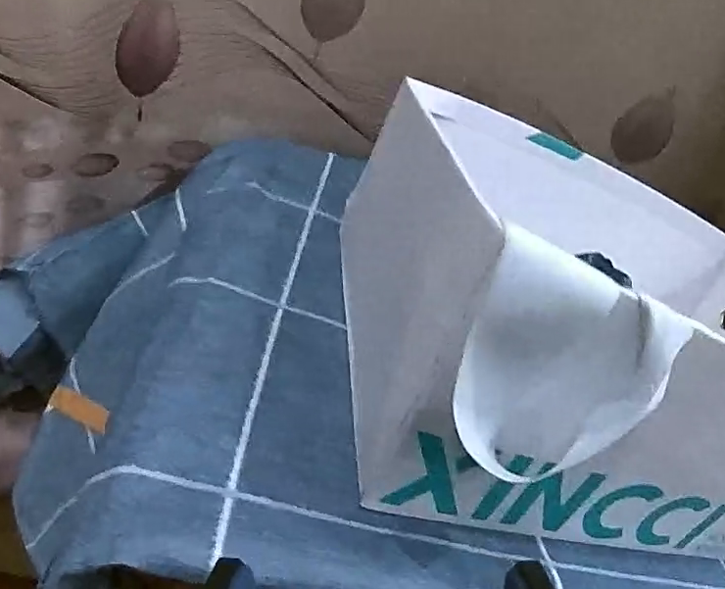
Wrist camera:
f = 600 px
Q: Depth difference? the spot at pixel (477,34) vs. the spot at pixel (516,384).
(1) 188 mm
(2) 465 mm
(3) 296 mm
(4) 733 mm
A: (3)
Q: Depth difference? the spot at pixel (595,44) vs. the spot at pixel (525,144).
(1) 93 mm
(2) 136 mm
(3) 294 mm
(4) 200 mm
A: (1)
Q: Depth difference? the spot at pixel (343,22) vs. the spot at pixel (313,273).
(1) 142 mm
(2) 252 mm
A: (1)
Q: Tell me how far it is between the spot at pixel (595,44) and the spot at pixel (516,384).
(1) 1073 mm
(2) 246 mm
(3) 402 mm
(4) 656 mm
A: (3)
